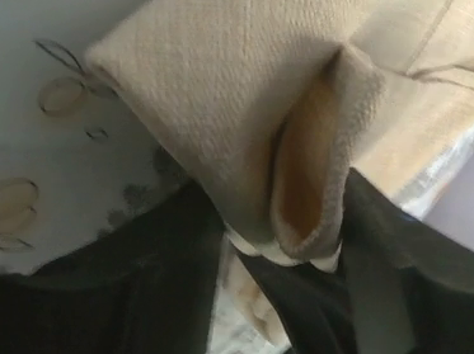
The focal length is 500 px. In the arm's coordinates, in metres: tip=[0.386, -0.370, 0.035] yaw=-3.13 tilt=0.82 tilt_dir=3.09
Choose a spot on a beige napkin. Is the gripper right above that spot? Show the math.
Beige napkin: pixel (350, 32)
Going straight down, the gripper lands at: (245, 147)
Error right in the picture: about 0.018 m
Error up in the picture: about 0.051 m
Picture right, in the arm's axes = (cos(yaw), sin(yaw)) = (cos(-3.13), sin(-3.13)) = (-1.000, -0.012)
Picture up, in the arm's axes = (-sin(yaw), cos(yaw)) = (0.012, -1.000)
Move = error right * picture right + error up * picture up = 0.018 * (-1.000, -0.012) + 0.051 * (0.012, -1.000) = (-0.017, -0.051) m
Target = tip + move = (0.386, -0.370) + (-0.017, -0.051) = (0.369, -0.421) m
Length of the move = sqrt((-0.017)^2 + (-0.051)^2) = 0.054 m
Lined up (within 0.02 m)? 0.054 >= 0.02, so no
